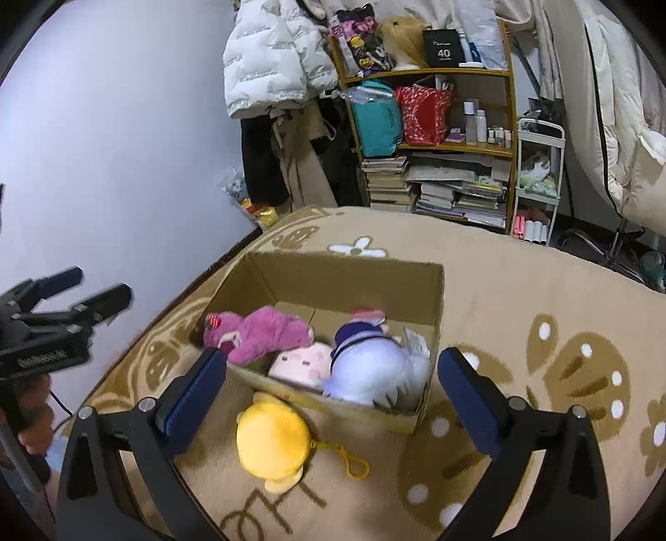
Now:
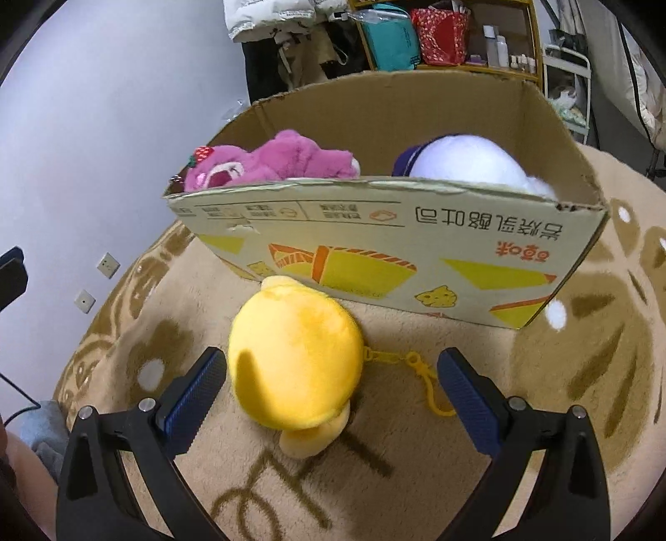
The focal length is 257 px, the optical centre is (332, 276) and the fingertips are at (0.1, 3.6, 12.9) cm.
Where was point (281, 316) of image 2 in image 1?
[266, 422]
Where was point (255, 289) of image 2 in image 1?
[250, 397]
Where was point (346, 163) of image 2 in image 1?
[304, 334]
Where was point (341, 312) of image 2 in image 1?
[299, 421]
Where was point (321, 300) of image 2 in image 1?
[288, 413]
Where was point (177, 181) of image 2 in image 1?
[197, 332]
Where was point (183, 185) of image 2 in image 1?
[203, 340]
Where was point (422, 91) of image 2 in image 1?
[363, 270]
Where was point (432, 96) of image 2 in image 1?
[370, 274]
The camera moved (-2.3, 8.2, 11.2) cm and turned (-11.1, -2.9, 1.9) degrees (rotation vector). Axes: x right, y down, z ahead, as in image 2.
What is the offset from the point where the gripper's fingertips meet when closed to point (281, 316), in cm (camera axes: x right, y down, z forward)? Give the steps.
Match in image 1: (266, 422)
Lens distortion: too large to triangulate
Estimated depth: about 13.7 cm
Right of the camera = (x - centre x) * depth / focal length = (281 - 332) * 13.7 / 257 = -2.7 cm
Down from the camera = (y - centre y) * depth / focal length = (316 - 276) * 13.7 / 257 = 2.1 cm
Offset = (right, down, depth) - fingertips = (-2.7, 2.1, 13.7) - (0.1, 3.6, 12.9) = (-2.8, -1.5, 0.8) cm
If I closed now, would that point be between the fingertips? maybe
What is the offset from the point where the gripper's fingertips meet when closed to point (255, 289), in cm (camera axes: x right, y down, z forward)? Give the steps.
Match in image 1: (250, 397)
Lens distortion: too large to triangulate
Estimated depth: about 21.9 cm
Right of the camera: about -6.8 cm
Down from the camera: about 1.2 cm
Offset = (right, down, depth) - fingertips = (-6.8, 1.2, 21.9) - (0.1, 3.6, 12.9) = (-6.9, -2.4, 9.0) cm
If I closed now, would that point be between the fingertips? no
